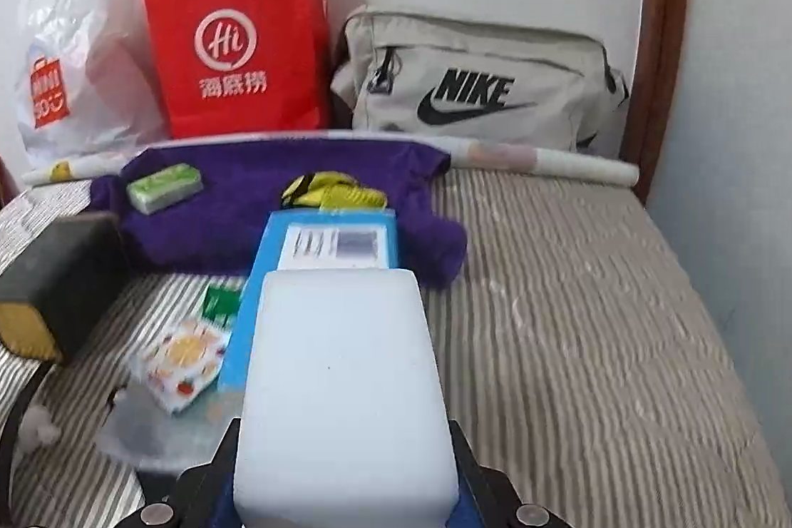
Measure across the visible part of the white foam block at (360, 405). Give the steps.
Real span ≈ 4.9 cm
Edge pixels: (243, 407), (443, 404)
Apparent span = √((443 − 243)² + (407 − 404)²) = 200 px
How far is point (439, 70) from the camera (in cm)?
44.6
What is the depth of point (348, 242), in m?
0.266
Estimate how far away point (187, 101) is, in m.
0.534
